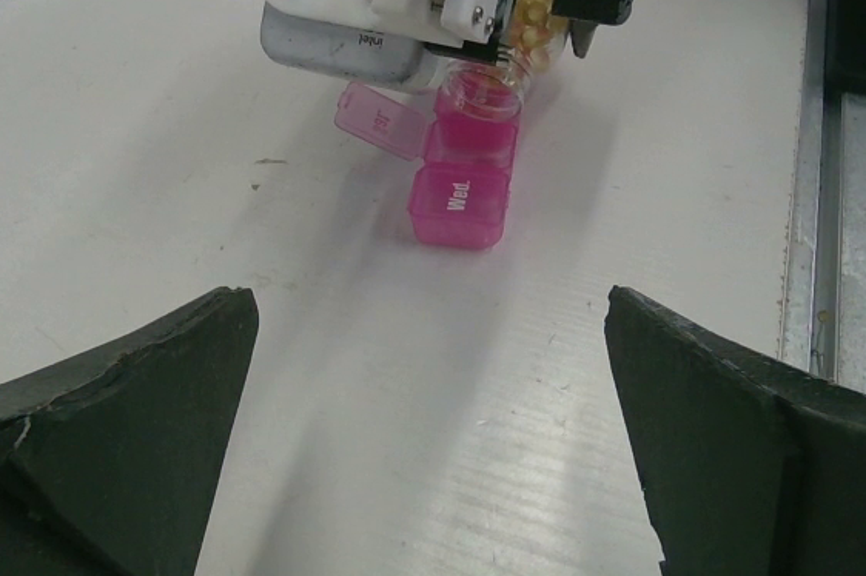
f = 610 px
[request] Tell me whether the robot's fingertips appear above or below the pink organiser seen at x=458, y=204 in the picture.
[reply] Below
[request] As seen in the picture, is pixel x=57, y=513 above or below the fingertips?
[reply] Below
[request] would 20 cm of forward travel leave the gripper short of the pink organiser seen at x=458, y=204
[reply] No
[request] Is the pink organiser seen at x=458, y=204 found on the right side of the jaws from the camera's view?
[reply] Yes
